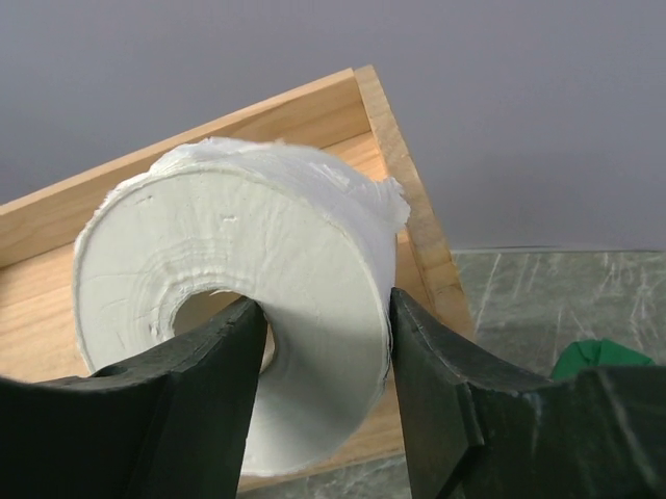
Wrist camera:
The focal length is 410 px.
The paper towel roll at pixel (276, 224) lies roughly 4 cm from the fingertips.
